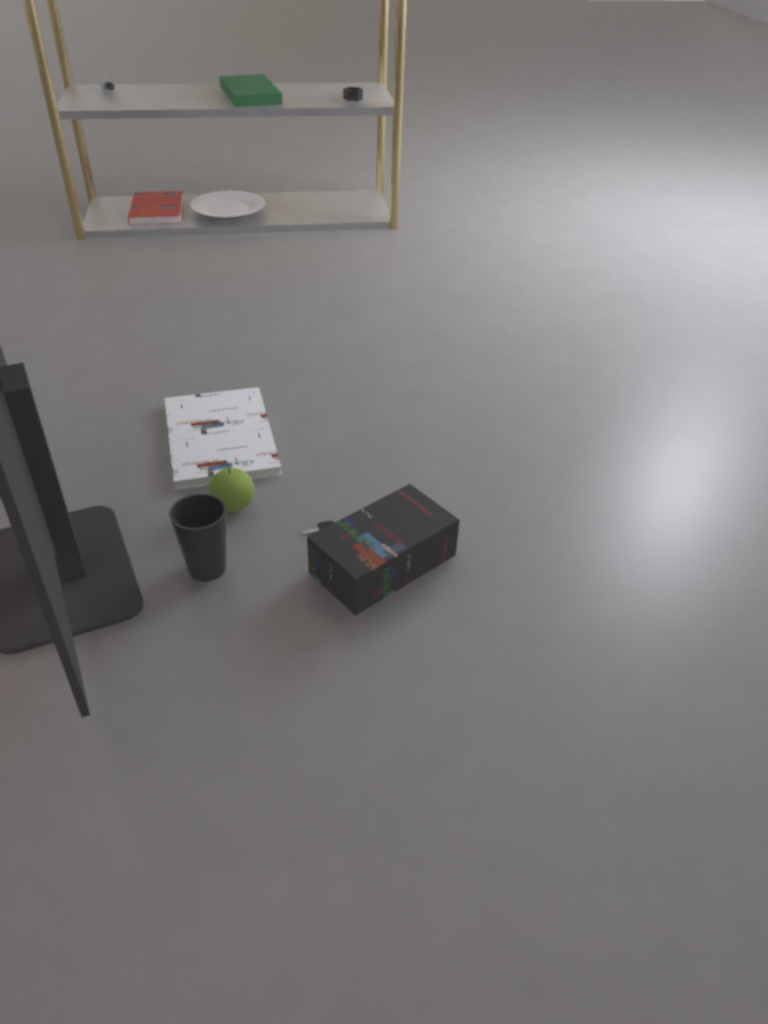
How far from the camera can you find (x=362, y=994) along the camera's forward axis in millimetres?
645

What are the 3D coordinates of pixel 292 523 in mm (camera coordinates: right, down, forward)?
(-124, 16, 1081)

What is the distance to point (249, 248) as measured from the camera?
1788 millimetres

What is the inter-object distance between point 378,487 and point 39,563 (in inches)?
22.41

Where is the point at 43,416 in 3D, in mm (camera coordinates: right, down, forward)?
(-538, -151, 1260)

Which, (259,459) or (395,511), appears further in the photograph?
(259,459)

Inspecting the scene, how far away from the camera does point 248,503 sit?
42.58 inches

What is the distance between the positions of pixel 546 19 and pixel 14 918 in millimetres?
4696

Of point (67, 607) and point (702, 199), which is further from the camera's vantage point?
point (702, 199)

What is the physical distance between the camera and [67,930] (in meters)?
0.676

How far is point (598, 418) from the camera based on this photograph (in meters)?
1.297

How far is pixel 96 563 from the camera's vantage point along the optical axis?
0.999m

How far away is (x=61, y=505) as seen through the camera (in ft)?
2.962

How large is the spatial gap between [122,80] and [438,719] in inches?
115.90

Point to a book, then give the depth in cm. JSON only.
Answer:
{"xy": [219, 436], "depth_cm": 120.4}

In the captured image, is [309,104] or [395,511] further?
[309,104]

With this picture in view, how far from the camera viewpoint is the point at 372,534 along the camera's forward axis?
38.36 inches

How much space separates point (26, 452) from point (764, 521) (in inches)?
37.35
